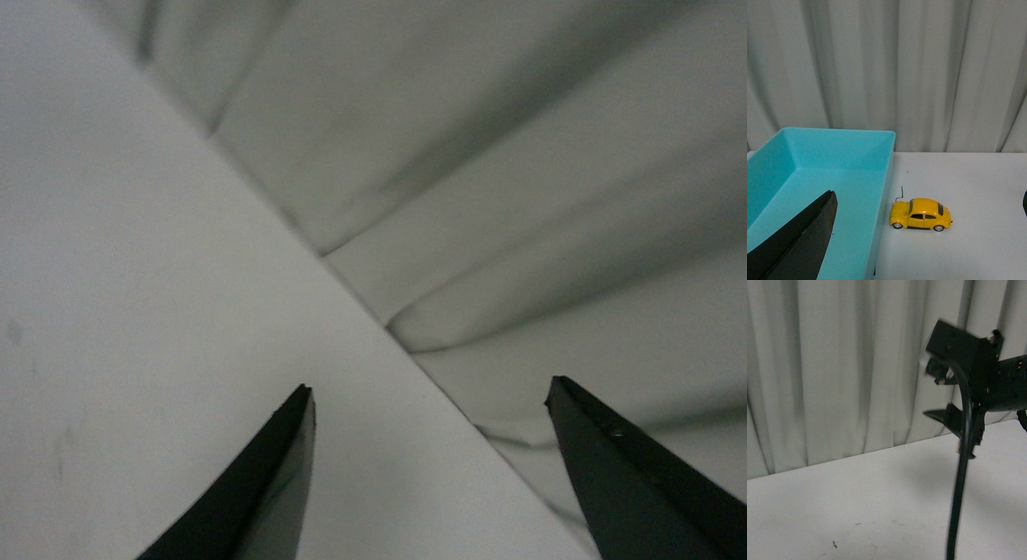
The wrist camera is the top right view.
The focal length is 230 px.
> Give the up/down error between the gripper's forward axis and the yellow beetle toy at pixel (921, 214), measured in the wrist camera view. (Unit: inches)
Down: 8.6 in.
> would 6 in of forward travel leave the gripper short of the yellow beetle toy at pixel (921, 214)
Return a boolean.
True
